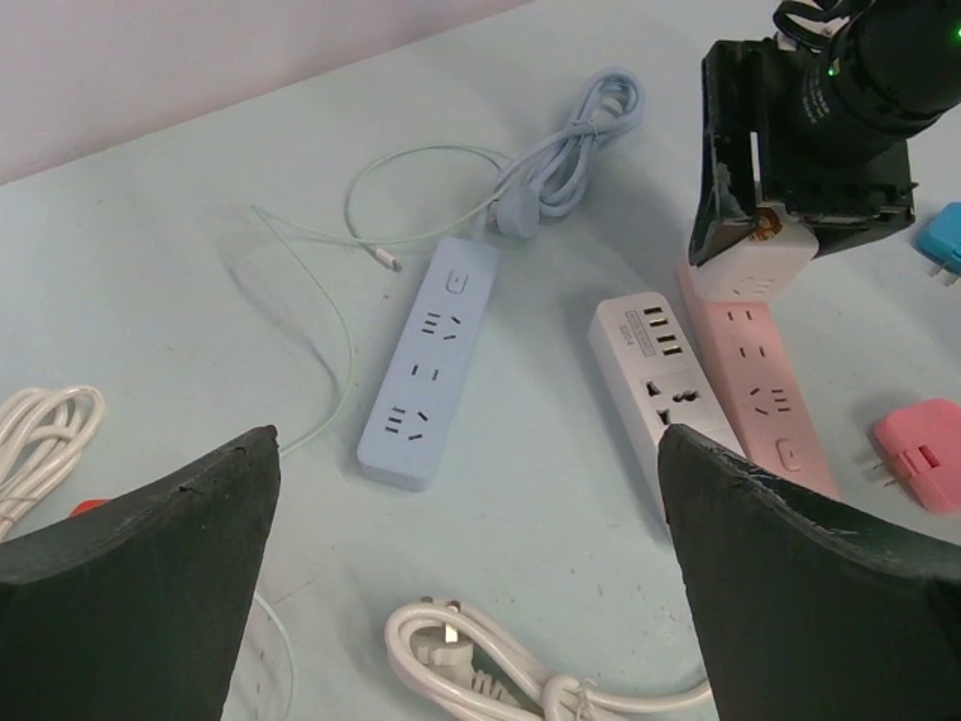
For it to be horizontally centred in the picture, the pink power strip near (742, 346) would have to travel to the left.
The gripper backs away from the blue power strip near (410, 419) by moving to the right.
